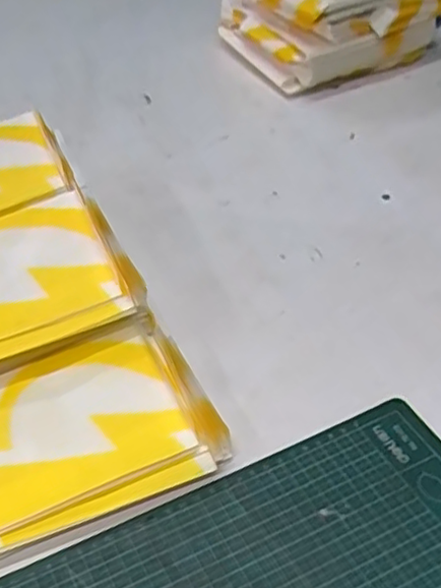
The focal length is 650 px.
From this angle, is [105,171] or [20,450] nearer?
[20,450]

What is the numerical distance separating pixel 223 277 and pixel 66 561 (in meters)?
0.27

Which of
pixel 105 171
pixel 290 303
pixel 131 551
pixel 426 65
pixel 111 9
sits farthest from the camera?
pixel 111 9

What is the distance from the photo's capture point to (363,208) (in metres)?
0.64

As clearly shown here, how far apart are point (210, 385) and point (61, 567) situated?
6.45 inches

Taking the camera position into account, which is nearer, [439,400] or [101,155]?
[439,400]

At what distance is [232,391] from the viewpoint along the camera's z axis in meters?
0.47

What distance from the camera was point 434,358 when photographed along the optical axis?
0.49 meters

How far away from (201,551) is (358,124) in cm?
54.4

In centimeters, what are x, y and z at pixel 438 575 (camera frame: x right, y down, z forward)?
(12.3, 15.8, 36.3)

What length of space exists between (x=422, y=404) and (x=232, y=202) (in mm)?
283

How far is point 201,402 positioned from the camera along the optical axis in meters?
0.44

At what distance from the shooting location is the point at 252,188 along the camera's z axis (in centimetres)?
66.4

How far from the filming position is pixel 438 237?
61.2cm

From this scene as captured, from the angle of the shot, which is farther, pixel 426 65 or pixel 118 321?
pixel 426 65

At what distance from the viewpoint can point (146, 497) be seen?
0.39m

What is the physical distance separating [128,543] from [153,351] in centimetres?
13.6

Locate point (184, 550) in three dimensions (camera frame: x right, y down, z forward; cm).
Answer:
(-2.1, 15.2, 37.2)

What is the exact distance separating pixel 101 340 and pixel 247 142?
1.182 feet

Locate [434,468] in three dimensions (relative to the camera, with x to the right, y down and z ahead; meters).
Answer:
(0.136, 0.111, 0.418)

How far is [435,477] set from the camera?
412 mm

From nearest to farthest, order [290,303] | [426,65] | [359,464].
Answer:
[359,464], [290,303], [426,65]

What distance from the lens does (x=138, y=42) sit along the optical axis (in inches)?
43.12
